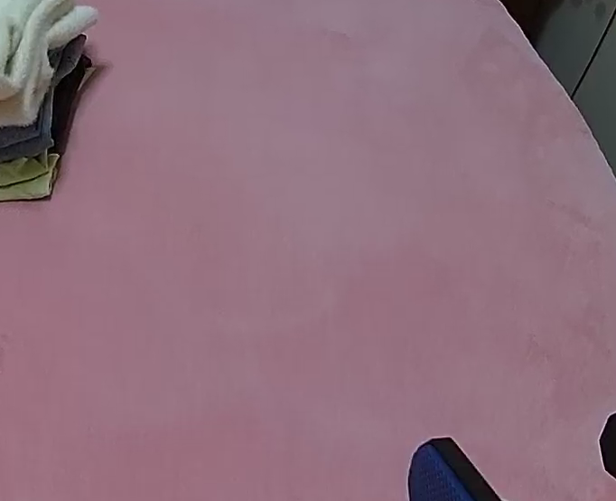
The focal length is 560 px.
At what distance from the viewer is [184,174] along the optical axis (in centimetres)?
57.8

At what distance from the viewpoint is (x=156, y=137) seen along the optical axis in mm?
604

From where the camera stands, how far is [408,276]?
56.1 cm

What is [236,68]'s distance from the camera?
71.6cm

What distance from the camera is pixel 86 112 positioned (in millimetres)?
608

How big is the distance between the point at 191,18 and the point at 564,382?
27.51 inches

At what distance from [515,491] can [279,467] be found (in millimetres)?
219

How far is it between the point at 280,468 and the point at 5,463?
0.712ft

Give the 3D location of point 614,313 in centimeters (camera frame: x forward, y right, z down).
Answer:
(59.6, 37.6, 6.6)

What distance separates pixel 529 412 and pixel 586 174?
42.2 cm

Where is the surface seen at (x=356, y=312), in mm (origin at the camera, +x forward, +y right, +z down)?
(520, 46, 57)

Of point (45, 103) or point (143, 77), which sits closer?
point (45, 103)

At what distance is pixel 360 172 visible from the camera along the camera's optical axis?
63.7cm

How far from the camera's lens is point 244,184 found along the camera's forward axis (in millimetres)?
587

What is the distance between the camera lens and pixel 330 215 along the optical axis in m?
0.585

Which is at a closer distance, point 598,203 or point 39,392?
point 39,392

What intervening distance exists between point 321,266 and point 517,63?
0.636m

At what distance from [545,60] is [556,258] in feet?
5.190

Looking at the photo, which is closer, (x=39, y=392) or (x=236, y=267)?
(x=39, y=392)

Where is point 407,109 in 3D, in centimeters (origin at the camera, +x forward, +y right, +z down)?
(73.6, 14.1, -18.9)

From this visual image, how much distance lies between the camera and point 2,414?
380 millimetres

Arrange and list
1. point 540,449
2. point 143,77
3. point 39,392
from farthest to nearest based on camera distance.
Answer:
point 143,77, point 540,449, point 39,392

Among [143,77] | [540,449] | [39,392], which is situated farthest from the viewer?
[143,77]
